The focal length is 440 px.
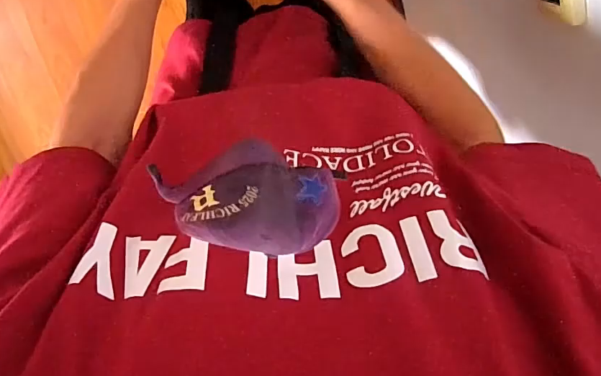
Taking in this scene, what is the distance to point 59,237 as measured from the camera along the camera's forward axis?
0.791ft

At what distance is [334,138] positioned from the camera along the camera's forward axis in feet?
1.135

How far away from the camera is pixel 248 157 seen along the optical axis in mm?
311

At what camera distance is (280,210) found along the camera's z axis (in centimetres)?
27.9

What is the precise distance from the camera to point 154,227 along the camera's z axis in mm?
268

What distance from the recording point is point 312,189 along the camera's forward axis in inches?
11.92

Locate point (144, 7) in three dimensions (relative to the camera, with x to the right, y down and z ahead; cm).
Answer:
(-16.2, -18.4, 41.0)

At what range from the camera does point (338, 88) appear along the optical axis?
41.1 cm

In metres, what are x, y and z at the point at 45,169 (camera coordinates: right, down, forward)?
(-0.200, -0.010, 0.306)

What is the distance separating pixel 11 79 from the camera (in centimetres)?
122.0

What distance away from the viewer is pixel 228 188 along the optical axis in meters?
0.279

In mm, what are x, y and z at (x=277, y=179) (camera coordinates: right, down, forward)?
(-15, -6, 299)
